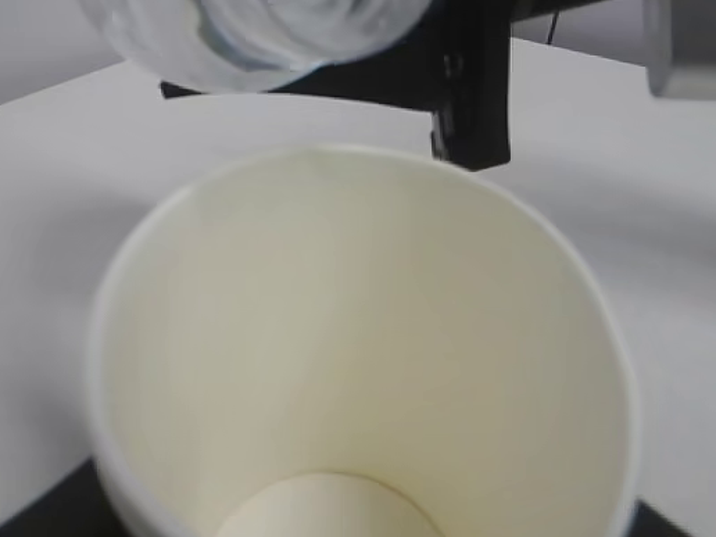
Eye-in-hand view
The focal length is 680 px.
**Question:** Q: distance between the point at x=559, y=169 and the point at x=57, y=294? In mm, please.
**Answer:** Best guess: 281 mm.

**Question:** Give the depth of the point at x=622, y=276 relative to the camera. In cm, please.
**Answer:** Depth: 31.5 cm.

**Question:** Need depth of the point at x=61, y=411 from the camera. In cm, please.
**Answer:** I'd say 22.1 cm.

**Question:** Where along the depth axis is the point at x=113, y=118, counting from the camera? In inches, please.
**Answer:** It's about 16.1 in away.

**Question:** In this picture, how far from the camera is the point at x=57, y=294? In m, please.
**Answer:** About 0.269 m.

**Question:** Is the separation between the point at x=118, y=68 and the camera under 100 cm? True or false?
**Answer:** True

